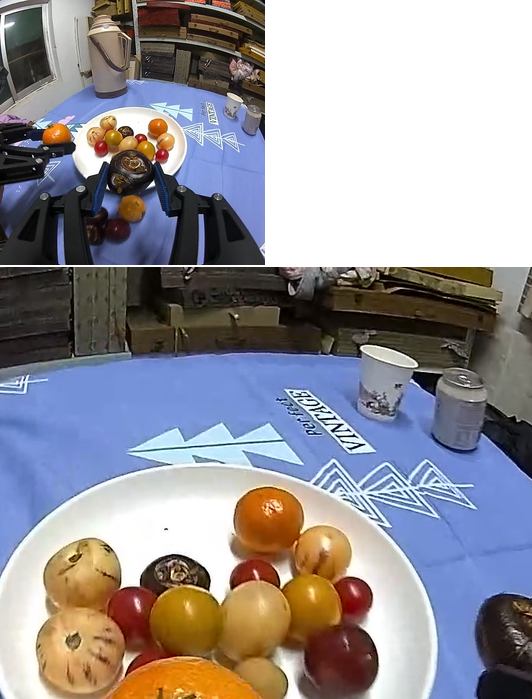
which one is more distant the white plate at (169, 510) or the paper cup at (382, 381)
Answer: the paper cup
Give the depth of the can at (458, 407) relative to the camera. Give it in millimeters.
Answer: approx. 513 millimetres
Of the two, the mangosteen at (524, 640) and the point at (324, 588), which one is farther back?
Answer: the point at (324, 588)
Please tell me the depth of the point at (305, 521) as seen from the camera. Give it in millimeters.
Answer: approx. 336 millimetres
distance camera the point at (461, 295)
Give it in millimeters.
Answer: approx. 1457 millimetres
Please determine how far apart the can at (458, 407) and the point at (143, 380) are. Give it in millimeters.
Answer: approx. 397 millimetres
